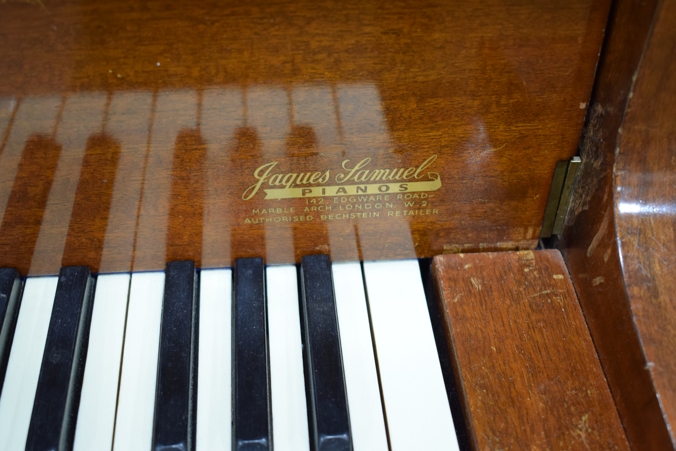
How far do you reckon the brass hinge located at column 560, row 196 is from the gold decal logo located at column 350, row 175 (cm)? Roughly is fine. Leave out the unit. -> 9
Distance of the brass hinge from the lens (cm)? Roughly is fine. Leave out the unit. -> 32
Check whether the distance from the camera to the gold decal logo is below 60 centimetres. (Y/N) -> Y
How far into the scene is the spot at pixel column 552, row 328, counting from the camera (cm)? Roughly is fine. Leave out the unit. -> 30
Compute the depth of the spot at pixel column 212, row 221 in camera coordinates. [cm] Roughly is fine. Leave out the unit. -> 32
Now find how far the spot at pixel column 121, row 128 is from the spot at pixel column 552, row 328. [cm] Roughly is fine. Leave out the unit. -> 19
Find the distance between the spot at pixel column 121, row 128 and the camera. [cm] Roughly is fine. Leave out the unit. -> 29
